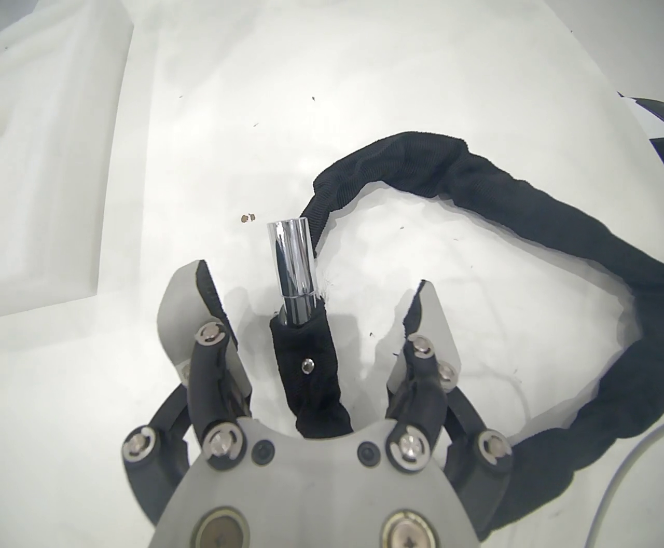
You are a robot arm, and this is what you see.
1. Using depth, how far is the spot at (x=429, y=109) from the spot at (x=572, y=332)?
16.3 centimetres
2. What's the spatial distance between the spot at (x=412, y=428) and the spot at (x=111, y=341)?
17.4 centimetres
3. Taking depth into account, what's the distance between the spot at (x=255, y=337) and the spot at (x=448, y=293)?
11.0 centimetres
